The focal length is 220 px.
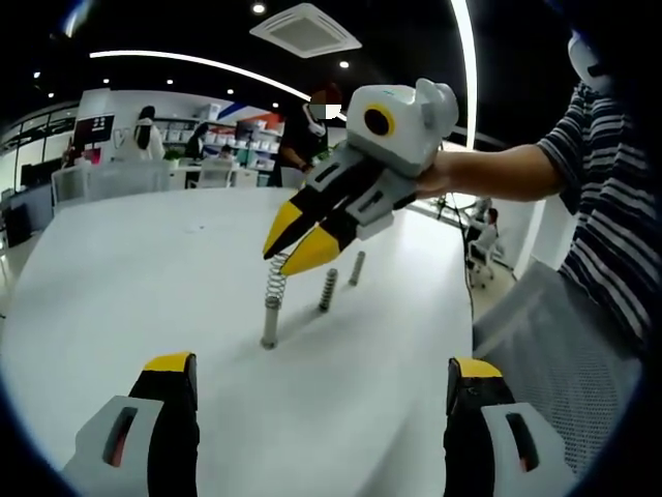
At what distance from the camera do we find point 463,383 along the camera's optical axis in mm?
70

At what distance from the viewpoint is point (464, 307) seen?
0.37 metres

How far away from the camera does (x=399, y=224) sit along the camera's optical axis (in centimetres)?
104.2

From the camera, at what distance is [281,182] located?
1.51 meters

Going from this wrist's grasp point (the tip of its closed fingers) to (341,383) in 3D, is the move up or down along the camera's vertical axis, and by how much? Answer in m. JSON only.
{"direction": "down", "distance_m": 0.061}

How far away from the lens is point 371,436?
0.13 metres

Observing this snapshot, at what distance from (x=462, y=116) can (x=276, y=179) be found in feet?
13.36

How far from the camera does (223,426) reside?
0.374 ft

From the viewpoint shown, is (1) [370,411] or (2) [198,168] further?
(2) [198,168]

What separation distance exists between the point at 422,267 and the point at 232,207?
24.66 inches

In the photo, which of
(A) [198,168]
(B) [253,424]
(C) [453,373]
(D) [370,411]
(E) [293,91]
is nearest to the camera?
(C) [453,373]

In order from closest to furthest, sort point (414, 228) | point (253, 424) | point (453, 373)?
point (453, 373) < point (253, 424) < point (414, 228)

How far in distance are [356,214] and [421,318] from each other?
0.753 feet

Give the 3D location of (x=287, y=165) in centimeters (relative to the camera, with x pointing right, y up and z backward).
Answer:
(-28.8, 65.7, -146.7)

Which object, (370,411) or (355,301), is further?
(355,301)

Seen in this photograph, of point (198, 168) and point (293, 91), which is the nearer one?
point (198, 168)

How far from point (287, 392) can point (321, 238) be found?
13.4cm

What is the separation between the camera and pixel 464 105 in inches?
105.66

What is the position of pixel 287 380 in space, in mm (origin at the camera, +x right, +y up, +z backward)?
(-36, -112, -173)

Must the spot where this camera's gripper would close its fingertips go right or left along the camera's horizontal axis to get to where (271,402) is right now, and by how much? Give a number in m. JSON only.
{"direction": "left", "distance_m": 0.049}

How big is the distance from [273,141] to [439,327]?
512.9 centimetres

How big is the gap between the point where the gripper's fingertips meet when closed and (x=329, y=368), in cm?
9.7

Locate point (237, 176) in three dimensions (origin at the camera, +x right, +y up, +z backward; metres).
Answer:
(-1.264, 1.125, -2.769)

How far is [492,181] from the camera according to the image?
19.9 centimetres

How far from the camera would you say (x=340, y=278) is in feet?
1.25

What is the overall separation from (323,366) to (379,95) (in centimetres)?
24.0

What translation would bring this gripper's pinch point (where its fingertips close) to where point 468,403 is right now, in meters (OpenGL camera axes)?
(0.051, 0.001, 0.058)
